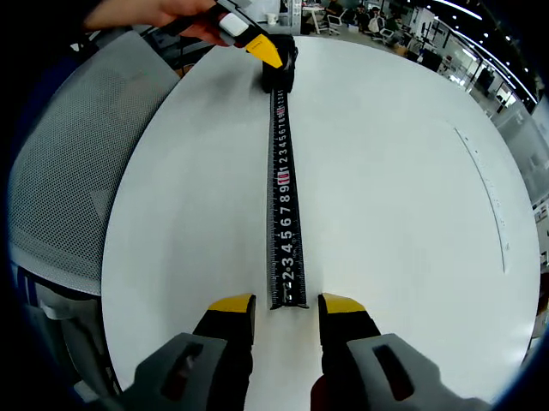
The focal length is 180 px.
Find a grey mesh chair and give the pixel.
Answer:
(77,172)

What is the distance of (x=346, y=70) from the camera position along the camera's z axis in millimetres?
261

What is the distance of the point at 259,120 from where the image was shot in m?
0.20

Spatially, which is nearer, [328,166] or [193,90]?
[328,166]

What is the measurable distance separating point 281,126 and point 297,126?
0.076 ft

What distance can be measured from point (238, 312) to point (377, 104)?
0.980 feet

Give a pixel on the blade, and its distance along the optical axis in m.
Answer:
(283, 196), 0.142 m

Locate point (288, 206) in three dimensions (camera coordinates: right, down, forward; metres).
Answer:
(0.005, -0.003, 0.138)

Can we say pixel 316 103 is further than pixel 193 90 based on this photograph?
No

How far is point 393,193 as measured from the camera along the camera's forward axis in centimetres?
15.5

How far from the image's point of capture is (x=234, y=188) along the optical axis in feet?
0.53

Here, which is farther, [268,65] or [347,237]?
[268,65]

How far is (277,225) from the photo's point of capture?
0.13 meters

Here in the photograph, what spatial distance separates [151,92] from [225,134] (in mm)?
243

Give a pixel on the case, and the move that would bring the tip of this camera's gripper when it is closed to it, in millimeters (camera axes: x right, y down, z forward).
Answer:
(280, 72), offset (-6, -245, 66)

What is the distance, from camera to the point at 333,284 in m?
0.13

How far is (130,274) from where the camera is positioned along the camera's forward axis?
5.09 inches

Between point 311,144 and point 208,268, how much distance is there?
0.503 ft

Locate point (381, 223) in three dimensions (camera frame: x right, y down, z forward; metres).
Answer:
(0.088, 0.012, 0.144)

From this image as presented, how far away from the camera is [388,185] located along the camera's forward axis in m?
0.16
